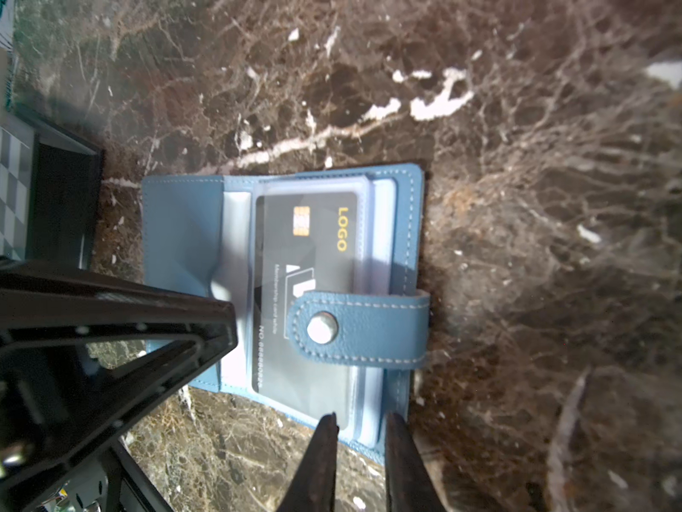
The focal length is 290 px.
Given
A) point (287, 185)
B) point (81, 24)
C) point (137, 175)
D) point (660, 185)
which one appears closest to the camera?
point (660, 185)

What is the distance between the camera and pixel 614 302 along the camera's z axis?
7.3cm

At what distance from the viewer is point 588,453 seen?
7.5cm

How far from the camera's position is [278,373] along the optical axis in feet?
0.415

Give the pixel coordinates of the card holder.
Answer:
[174, 231]

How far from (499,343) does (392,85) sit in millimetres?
94

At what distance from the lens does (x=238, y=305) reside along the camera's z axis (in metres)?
0.141

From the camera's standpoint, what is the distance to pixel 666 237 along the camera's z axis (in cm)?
6.7

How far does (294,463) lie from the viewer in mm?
135

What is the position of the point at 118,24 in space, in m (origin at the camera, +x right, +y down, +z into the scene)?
(-0.165, -0.161, 0.231)

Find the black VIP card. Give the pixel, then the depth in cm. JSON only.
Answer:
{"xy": [306, 248], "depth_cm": 11.7}

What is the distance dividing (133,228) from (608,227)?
0.878 ft

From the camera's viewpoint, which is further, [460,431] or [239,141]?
[239,141]

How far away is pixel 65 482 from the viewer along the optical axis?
0.321ft

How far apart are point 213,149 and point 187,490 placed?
198 mm

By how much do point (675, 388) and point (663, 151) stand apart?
5.6 centimetres

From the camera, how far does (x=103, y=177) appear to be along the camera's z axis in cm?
24.8

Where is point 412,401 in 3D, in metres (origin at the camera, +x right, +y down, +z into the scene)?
(0.027, 0.051, 0.103)

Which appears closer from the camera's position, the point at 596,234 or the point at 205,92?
the point at 596,234
